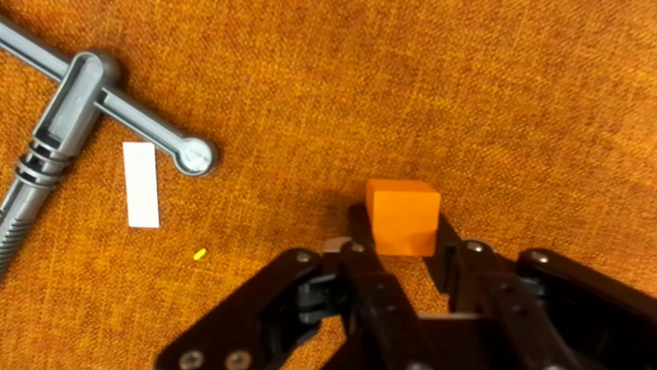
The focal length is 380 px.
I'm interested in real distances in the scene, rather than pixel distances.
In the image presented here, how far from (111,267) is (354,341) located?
133 mm

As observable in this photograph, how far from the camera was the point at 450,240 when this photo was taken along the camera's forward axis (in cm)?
13.8

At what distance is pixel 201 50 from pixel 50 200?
0.094 meters

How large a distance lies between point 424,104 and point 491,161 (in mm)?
39

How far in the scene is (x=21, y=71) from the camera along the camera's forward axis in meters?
0.156

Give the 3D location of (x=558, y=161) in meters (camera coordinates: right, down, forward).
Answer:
(0.100, -0.011, 0.164)

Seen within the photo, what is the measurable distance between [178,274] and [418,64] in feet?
0.461

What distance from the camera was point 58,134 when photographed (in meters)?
0.152

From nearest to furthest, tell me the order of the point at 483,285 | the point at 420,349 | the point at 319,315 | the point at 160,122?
1. the point at 420,349
2. the point at 483,285
3. the point at 319,315
4. the point at 160,122

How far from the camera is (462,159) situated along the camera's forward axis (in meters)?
0.164

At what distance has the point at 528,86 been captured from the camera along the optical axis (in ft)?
0.522

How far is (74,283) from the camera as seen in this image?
0.564 feet

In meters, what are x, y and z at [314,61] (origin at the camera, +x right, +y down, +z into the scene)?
(-0.006, -0.053, 0.157)

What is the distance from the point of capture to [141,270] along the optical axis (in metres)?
0.172

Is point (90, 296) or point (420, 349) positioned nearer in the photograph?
point (420, 349)

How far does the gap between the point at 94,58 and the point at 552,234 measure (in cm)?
20.5

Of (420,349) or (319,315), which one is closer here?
(420,349)

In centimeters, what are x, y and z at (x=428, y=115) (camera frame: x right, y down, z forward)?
(4.3, -3.0, 16.1)

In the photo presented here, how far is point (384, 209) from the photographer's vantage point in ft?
0.473

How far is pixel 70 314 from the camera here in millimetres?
174

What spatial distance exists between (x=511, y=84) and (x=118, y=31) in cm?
16.5

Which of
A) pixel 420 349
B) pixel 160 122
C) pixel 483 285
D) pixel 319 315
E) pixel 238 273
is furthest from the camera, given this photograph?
pixel 238 273

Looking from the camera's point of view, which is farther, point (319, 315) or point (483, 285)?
point (319, 315)
